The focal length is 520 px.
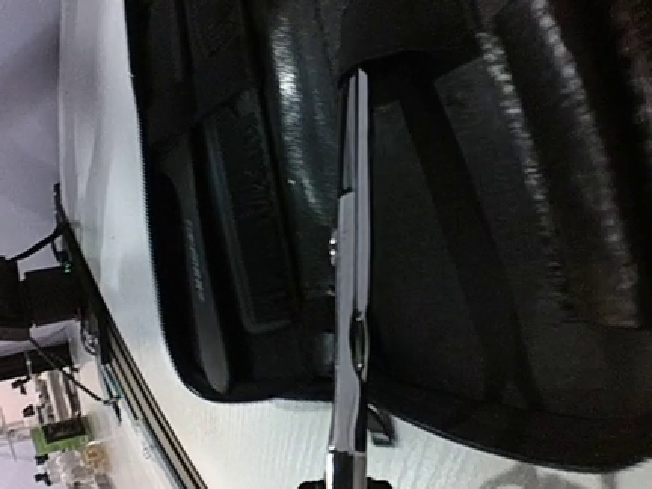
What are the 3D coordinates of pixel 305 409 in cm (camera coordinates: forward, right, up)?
(18.3, -0.8, -6.1)

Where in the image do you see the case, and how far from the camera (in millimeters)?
[525,180], 92 millimeters

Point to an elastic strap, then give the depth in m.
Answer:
(390, 29), 0.101 m

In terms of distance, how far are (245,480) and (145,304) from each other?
145 mm

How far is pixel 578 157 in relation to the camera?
2.97 inches

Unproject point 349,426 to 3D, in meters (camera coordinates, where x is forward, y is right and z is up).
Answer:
(0.083, 0.004, -0.030)

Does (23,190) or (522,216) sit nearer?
(522,216)

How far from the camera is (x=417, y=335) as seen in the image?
0.124 m

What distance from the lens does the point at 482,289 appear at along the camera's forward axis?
0.106 m

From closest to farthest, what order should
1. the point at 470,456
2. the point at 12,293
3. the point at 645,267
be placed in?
the point at 645,267 → the point at 470,456 → the point at 12,293

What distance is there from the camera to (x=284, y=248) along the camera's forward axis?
15.8 centimetres

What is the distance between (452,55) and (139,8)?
0.171 m

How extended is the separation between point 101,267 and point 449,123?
425 mm

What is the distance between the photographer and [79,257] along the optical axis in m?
0.541

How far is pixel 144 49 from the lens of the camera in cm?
20.5

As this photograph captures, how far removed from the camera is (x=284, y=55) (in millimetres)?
144

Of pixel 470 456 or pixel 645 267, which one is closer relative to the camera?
pixel 645 267

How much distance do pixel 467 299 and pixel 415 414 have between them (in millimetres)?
33

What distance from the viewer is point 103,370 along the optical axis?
54.2 cm
